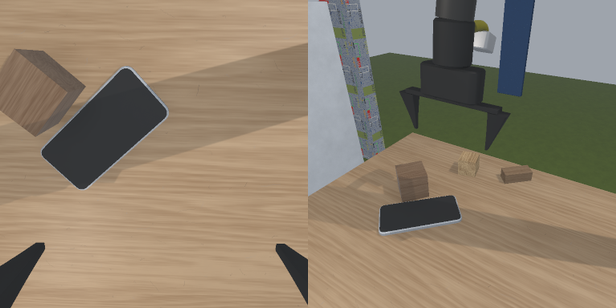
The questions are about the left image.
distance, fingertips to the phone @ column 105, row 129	19.1 cm.
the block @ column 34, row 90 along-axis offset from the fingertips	13.1 cm.
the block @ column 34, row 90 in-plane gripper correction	Left: 11.3 cm and up: 6.6 cm.
